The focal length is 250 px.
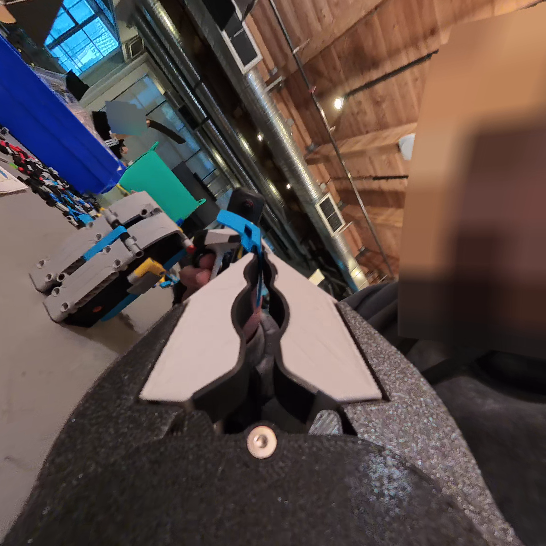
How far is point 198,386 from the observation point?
64mm

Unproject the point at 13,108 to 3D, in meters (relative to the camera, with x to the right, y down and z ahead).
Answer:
(-0.437, -0.275, 0.415)

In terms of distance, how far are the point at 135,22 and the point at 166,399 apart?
7031mm

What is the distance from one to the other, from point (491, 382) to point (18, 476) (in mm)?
351

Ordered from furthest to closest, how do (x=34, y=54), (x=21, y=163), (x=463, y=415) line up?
(x=34, y=54), (x=21, y=163), (x=463, y=415)

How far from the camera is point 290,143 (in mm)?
3759

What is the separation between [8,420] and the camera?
0.111 metres

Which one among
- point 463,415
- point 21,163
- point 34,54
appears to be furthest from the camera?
point 34,54

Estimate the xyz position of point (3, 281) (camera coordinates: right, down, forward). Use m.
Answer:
(-0.187, 0.006, 0.169)

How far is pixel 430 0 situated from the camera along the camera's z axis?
2.111 m

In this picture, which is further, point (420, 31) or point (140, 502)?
point (420, 31)

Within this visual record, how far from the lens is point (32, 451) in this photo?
10.9cm

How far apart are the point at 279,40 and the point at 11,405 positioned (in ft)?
14.969

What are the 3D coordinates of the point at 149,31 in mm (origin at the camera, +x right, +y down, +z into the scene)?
(-2262, -4364, 4598)

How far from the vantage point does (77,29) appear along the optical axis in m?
4.803

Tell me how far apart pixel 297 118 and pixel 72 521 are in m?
4.926

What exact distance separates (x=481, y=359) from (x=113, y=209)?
1.241 ft

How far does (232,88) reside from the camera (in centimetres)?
473.1

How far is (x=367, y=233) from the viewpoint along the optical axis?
4829 mm

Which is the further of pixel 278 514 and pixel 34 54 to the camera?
pixel 34 54

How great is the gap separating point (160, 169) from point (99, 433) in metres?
1.605

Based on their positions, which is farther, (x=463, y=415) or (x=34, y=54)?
(x=34, y=54)

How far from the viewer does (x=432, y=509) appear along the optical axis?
43mm
